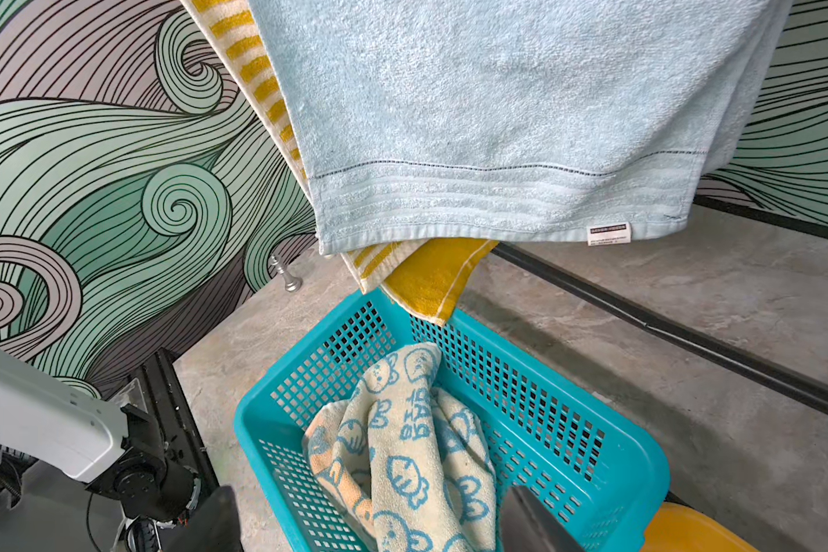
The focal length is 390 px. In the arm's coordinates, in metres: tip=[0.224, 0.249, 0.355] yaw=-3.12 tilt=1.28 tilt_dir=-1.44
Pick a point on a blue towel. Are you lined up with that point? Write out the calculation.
Blue towel: pixel (491, 94)
Where the gripper would land if it went straight down: below the picture
Offset right in the picture ≈ 0.080 m
Offset up in the picture ≈ 0.242 m
Picture right, in the arm's axes = (cos(yaw), sin(yaw)) = (cos(-3.12), sin(-3.12)) = (-1.000, -0.022)
Picture up, in the arm's axes = (-sin(yaw), cos(yaw)) = (0.022, -1.000)
Move = offset right · picture right + offset up · picture up = 0.080 · (-1.000, -0.022) + 0.242 · (0.022, -1.000) = (-0.075, -0.244) m
Goal = tip + move = (0.224, 0.249) + (-0.075, -0.244) = (0.149, 0.005) m
Length of the move = √((-0.075)² + (-0.244)²) = 0.255 m
Lined up (within 0.02 m)? 0.255 ≥ 0.02, so no
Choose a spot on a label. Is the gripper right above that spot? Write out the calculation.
Label: pixel (610, 233)
Where the gripper would land if it went straight down: below the picture
Offset right in the picture ≈ 0.155 m
Offset up in the picture ≈ 0.221 m
Picture right, in the arm's axes = (cos(yaw), sin(yaw)) = (cos(-3.12), sin(-3.12)) = (-1.000, -0.022)
Picture up, in the arm's axes = (-sin(yaw), cos(yaw)) = (0.022, -1.000)
Move = offset right · picture right + offset up · picture up = 0.155 · (-1.000, -0.022) + 0.221 · (0.022, -1.000) = (-0.150, -0.224) m
Goal = tip + move = (0.224, 0.249) + (-0.150, -0.224) = (0.074, 0.025) m
Length of the move = √((-0.150)² + (-0.224)²) = 0.270 m
Lined up (within 0.02 m)? 0.270 ≥ 0.02, so no
